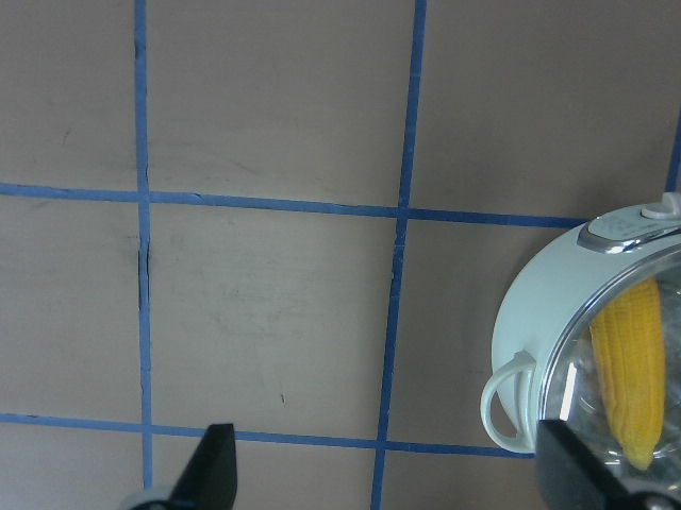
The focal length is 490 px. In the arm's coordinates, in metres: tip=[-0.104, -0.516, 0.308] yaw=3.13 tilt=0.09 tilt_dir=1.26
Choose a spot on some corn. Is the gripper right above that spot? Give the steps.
Corn: at (628, 339)
Spot straight below the gripper: (365, 257)
Offset right in the image ~ 0.202 m
Offset up in the image ~ -0.048 m
Image right, in the arm's axes = (cos(yaw), sin(yaw)) = (cos(3.13), sin(3.13)) = (-1.000, 0.012)
Image up, in the arm's axes = (-sin(yaw), cos(yaw)) = (-0.012, -1.000)
Move = offset right * image right + offset up * image up = 0.202 * (-1.000, 0.012) + (-0.048) * (-0.012, -1.000) = (-0.201, 0.050) m
Goal = tip + move = (-0.104, -0.516) + (-0.201, 0.050) = (-0.305, -0.466) m
Distance to move = sqrt((-0.201)**2 + 0.050**2) = 0.207 m
Lined up (within 0.02 m)? 0.207 >= 0.02, so no
